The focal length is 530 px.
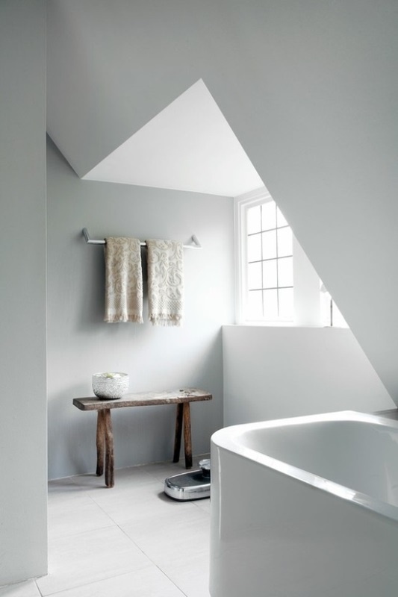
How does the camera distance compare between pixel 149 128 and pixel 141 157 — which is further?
pixel 141 157

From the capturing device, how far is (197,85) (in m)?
2.24

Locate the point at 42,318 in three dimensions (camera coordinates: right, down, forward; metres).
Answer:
(-0.69, 0.09, 2.37)

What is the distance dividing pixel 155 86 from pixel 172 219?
1816 millimetres

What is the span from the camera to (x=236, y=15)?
1691mm

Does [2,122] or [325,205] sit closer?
[325,205]

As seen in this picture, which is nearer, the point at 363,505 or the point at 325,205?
the point at 363,505

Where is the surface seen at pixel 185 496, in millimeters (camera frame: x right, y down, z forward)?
(-82, 1209, 3260)

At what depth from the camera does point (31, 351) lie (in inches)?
92.6

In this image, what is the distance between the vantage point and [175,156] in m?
3.40

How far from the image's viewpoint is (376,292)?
2.00 meters

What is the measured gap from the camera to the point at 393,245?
176 centimetres

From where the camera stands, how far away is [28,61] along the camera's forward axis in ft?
7.80

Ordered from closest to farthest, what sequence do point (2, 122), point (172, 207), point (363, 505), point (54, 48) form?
point (363, 505), point (2, 122), point (54, 48), point (172, 207)

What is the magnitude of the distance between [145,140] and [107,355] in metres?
1.63

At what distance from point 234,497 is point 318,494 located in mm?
389

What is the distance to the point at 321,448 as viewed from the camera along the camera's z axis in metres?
2.25

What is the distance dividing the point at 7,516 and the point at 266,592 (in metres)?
1.26

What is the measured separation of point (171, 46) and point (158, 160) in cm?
137

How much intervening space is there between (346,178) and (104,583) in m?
1.92

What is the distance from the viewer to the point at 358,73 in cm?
143

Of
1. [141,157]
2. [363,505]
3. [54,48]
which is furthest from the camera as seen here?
[141,157]

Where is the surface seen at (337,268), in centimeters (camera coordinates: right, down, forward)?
(54, -12, 208)
